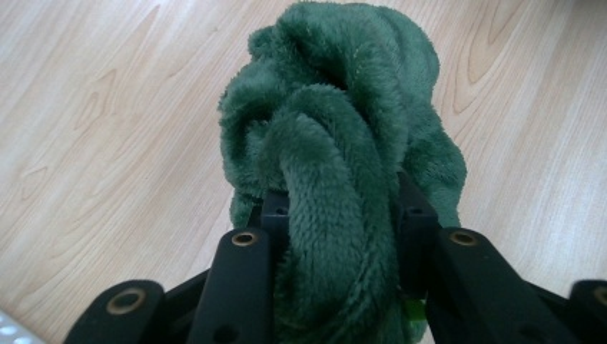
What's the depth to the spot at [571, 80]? 0.231 meters or so.
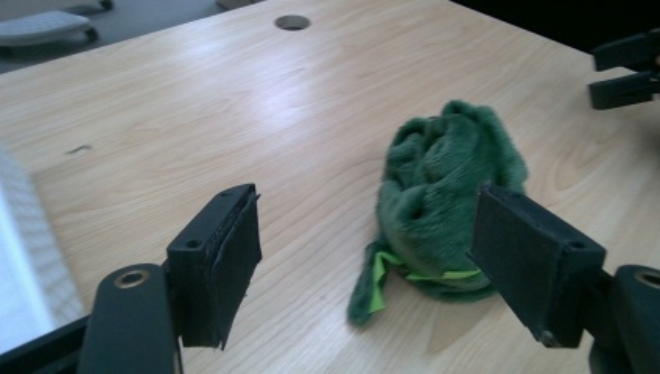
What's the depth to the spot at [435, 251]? 0.179 meters or so.
